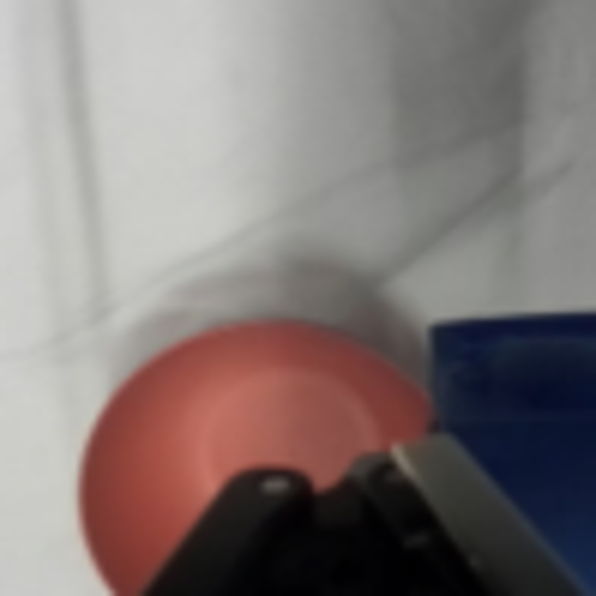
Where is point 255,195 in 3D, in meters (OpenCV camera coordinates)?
(-0.019, -0.050, 0.365)

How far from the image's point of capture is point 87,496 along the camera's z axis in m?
0.342

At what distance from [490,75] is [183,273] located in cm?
17.8

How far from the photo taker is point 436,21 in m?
0.338

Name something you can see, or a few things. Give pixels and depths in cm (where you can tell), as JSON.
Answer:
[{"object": "blue cube", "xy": [592, 454], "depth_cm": 11.6}, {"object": "pink bowl", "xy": [231, 466]}]

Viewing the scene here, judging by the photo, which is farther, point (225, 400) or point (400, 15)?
point (225, 400)

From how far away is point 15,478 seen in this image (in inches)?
16.13

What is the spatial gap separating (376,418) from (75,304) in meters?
0.161

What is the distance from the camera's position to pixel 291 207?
0.364 metres

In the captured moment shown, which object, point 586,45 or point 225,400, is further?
point 225,400

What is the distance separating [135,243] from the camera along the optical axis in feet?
1.239

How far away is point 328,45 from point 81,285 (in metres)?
0.169

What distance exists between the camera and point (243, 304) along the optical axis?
14.82 inches

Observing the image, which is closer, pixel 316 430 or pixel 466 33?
pixel 466 33

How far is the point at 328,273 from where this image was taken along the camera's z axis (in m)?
0.368

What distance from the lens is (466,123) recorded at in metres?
0.345

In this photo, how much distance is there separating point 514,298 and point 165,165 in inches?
7.18

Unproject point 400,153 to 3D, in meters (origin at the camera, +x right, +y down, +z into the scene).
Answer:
(0.050, -0.070, 0.352)
